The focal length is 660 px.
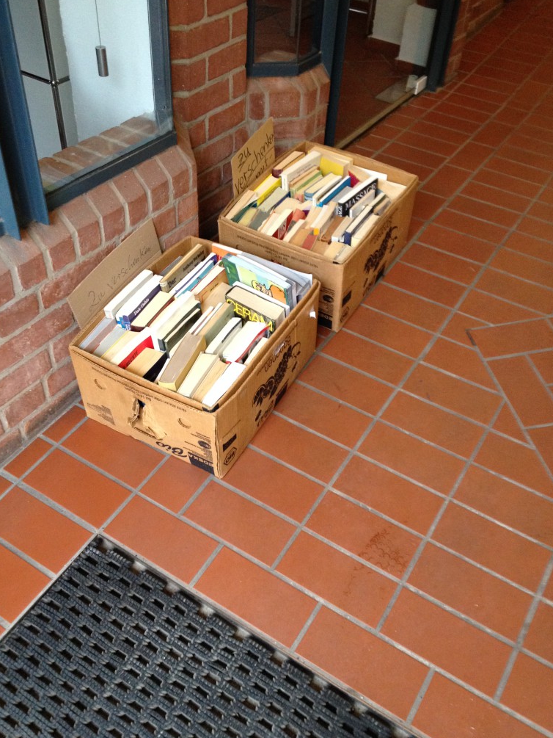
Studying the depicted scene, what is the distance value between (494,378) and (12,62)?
186 cm

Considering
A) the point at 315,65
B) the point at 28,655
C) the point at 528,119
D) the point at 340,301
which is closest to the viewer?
the point at 28,655

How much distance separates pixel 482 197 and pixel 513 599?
2225mm

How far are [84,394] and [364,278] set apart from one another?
1.19 metres

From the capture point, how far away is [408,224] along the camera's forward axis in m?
2.98

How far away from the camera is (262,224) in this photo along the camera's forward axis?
8.33ft

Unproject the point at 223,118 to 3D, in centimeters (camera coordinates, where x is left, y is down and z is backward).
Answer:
(22, -101, -267)

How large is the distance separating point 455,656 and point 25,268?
157cm

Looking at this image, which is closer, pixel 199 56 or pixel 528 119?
pixel 199 56

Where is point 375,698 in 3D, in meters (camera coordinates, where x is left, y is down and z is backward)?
(-0.25, 0.82, -1.64)

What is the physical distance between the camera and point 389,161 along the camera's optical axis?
3.60 meters

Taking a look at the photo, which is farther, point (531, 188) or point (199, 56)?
point (531, 188)

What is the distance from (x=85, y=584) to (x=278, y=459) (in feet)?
2.28

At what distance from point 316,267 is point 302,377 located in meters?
0.41

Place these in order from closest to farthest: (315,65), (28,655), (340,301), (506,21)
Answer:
(28,655), (340,301), (315,65), (506,21)

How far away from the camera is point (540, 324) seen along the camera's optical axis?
8.82 feet

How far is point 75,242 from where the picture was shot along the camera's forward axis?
200 cm

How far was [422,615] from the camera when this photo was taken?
1.79 meters

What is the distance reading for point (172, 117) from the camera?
228 centimetres

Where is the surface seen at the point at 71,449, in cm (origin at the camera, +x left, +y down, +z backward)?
(66, 26, -213)

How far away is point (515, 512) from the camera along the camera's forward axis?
2.03 metres

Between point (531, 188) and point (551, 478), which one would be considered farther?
point (531, 188)

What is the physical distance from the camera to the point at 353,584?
1845mm
